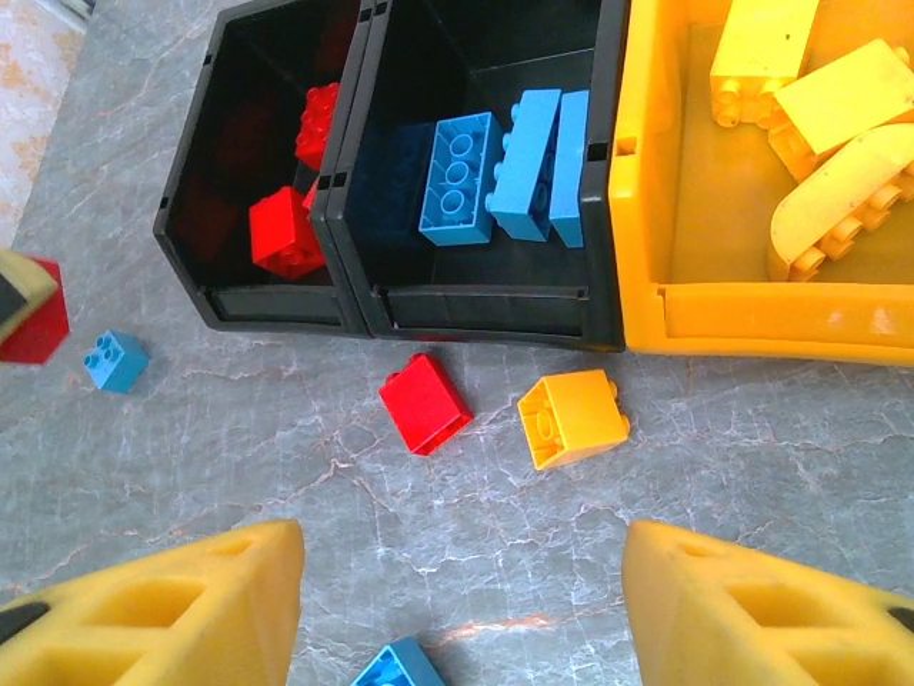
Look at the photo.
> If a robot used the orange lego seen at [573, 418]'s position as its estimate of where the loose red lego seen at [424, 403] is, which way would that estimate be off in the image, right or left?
Right.
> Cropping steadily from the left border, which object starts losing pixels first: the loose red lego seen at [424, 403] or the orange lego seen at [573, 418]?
The loose red lego.
